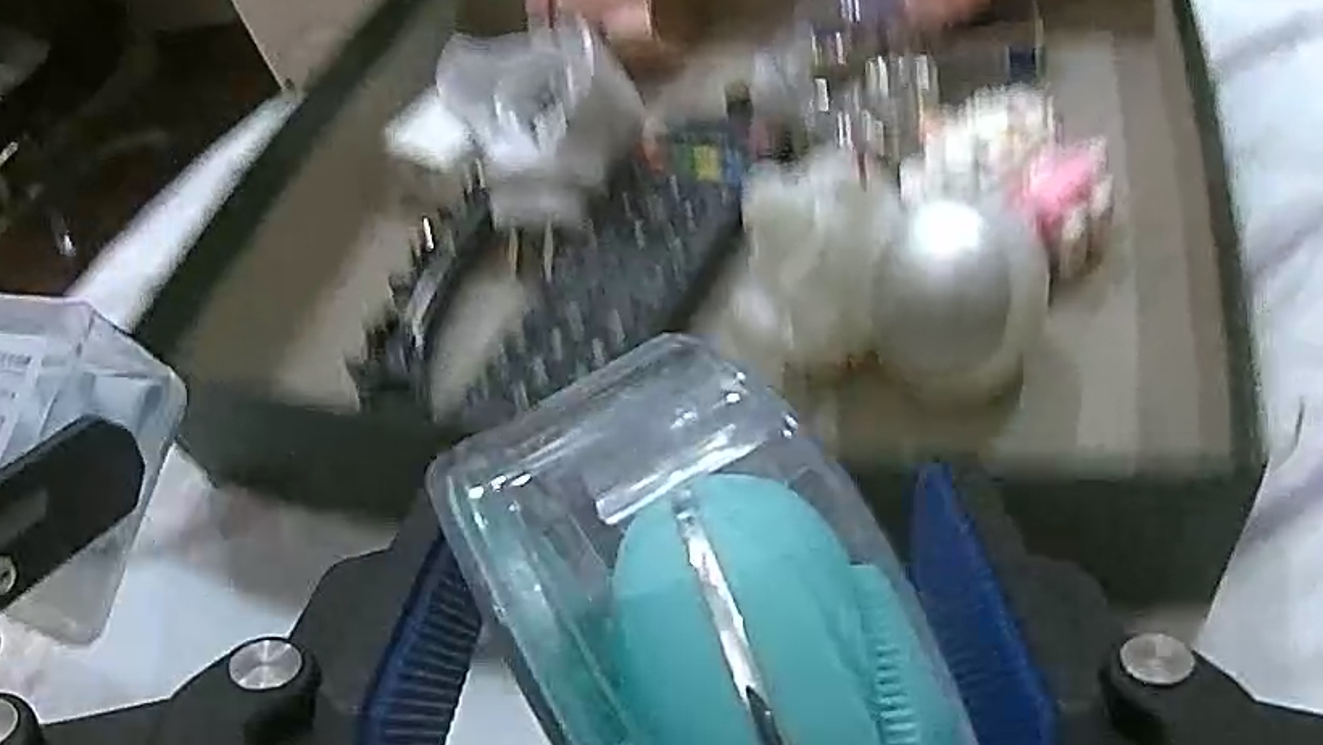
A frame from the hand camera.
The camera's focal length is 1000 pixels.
Operator: A vertical partition drawn in the image halfway between the remote seen at (561,284) and the teal disc seen at (771,671) splits the picture in two. Which part holds the remote seen at (561,284): right or left?
Robot: left
Operator: Someone ordered these by distance from the lens, farthest first: the teal disc seen at (771,671), then the silver ball seen at (956,300). Is that correct or wrong?
Robot: wrong
Operator: Reading this image like a line of English text, which would you reach first, the silver ball seen at (956,300) or the remote seen at (561,284)?
Robot: the remote
Operator: With fake shallow focus locked on the nearest part of the scene, which of the teal disc seen at (771,671) or the silver ball seen at (956,300) would look crisper?
Robot: the teal disc
